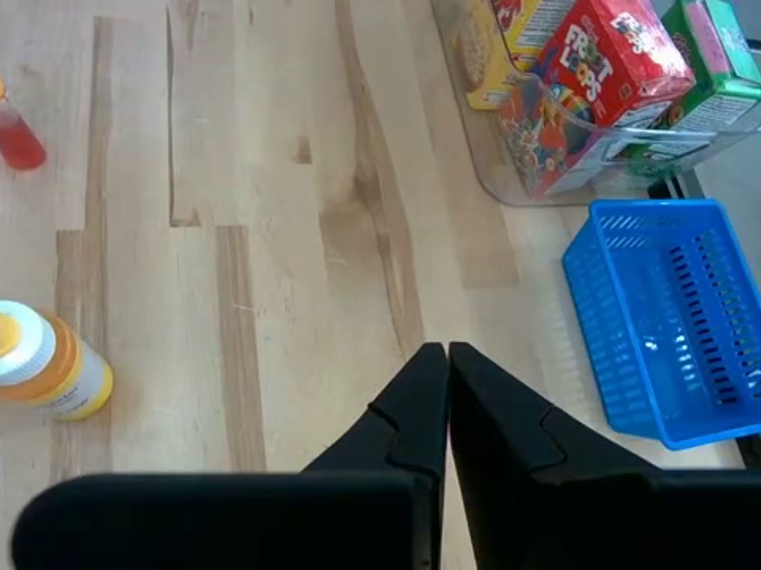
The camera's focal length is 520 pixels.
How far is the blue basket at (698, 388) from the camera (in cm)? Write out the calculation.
Actual span: about 11.7 cm
Edge pixels: (587, 344), (758, 295)
Apparent span = sqrt((758 - 587)^2 + (344 - 295)^2) = 178 px
Distance = focal length * actual span / apparent span = 520 * 11.7 / 178 = 34.2 cm
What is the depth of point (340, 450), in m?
0.06
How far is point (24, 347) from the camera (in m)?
0.17
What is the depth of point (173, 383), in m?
0.27
